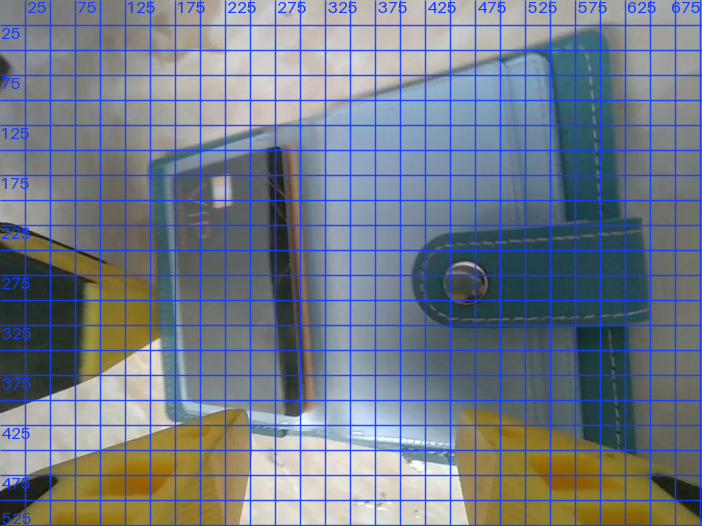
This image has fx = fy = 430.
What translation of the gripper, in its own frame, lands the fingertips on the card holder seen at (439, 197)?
2.2 centimeters right, 4.0 centimeters up, 3.8 centimeters forward
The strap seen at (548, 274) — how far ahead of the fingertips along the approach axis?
1.5 centimeters
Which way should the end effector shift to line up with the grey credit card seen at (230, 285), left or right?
left
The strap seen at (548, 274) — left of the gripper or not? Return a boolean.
false
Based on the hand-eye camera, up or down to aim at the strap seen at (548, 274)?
up
